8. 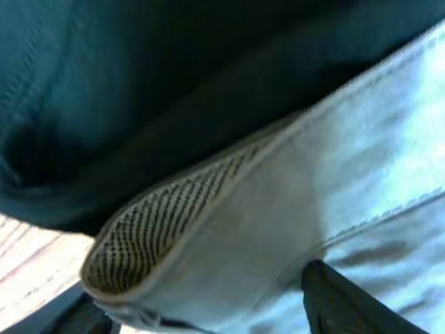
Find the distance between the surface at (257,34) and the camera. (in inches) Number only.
2.8
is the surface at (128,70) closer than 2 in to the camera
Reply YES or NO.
NO
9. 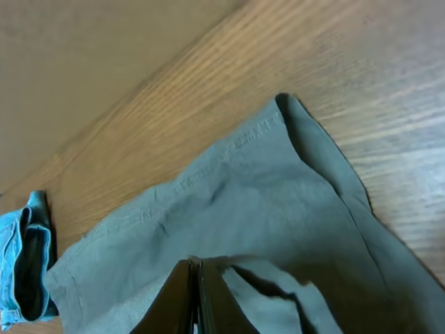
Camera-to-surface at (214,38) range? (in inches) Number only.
12.0
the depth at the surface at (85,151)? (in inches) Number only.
18.6
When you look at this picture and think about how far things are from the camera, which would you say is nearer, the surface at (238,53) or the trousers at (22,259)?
surface at (238,53)
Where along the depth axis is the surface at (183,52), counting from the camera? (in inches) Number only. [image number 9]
13.1
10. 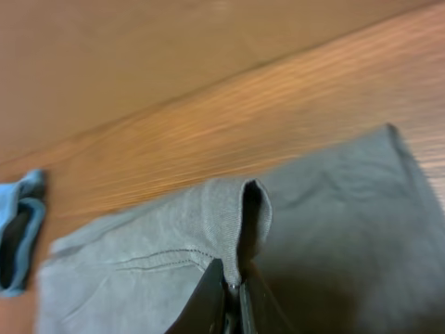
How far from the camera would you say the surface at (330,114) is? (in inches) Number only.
12.2
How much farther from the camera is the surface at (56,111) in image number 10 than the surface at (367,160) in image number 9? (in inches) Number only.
11.9
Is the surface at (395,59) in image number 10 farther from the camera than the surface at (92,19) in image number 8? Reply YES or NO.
YES
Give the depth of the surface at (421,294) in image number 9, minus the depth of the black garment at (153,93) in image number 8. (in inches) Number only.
4.5
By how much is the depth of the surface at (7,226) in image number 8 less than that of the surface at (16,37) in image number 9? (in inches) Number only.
5.5
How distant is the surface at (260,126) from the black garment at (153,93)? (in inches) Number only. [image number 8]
1.1
